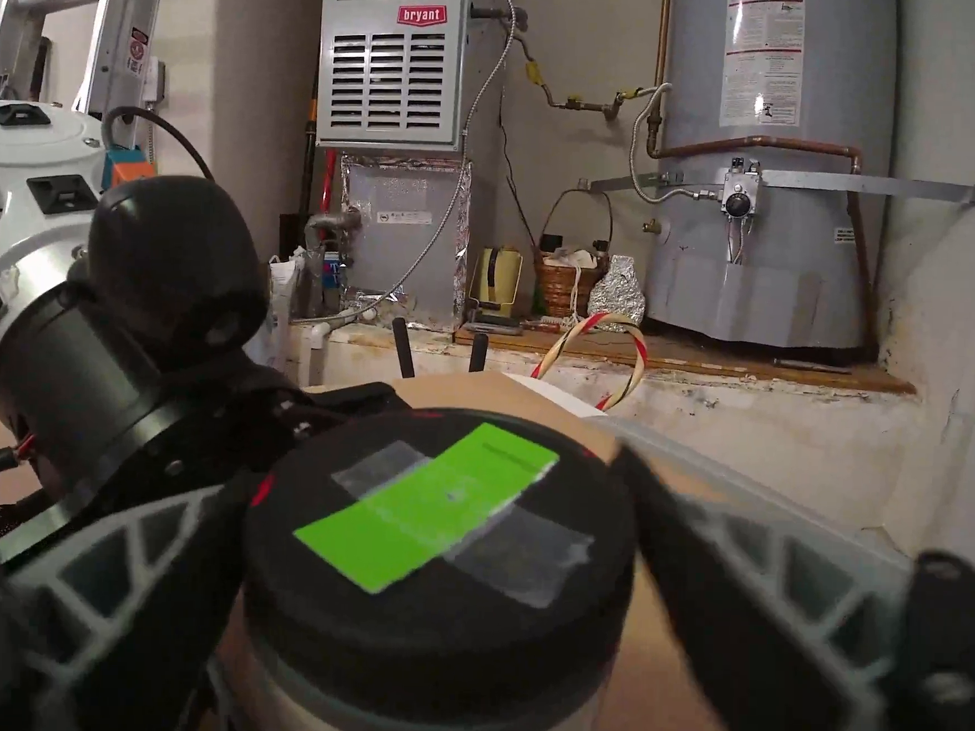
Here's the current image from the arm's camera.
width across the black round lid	63 mm
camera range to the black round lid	72 mm
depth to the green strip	88 mm
